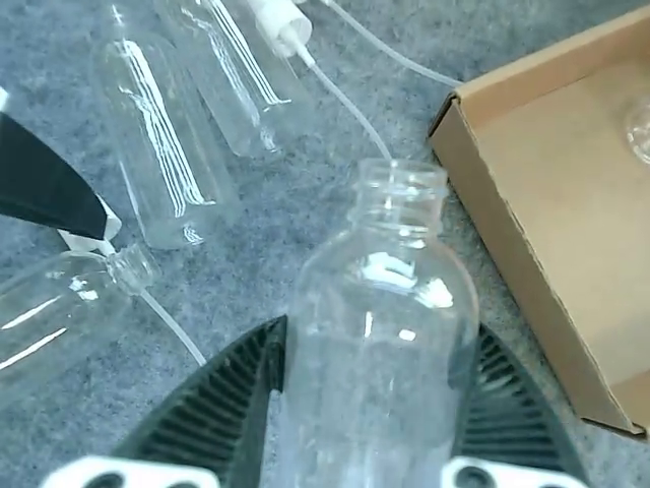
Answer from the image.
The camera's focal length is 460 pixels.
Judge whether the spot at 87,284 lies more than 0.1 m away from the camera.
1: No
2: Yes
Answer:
2
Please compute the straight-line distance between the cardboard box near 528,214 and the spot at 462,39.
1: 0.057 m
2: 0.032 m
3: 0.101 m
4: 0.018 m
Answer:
3
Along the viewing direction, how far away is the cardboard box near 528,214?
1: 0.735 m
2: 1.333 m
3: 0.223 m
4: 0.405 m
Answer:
3
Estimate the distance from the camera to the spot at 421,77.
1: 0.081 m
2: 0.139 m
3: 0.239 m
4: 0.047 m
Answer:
3
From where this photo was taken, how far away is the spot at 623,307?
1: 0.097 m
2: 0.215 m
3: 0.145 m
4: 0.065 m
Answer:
2
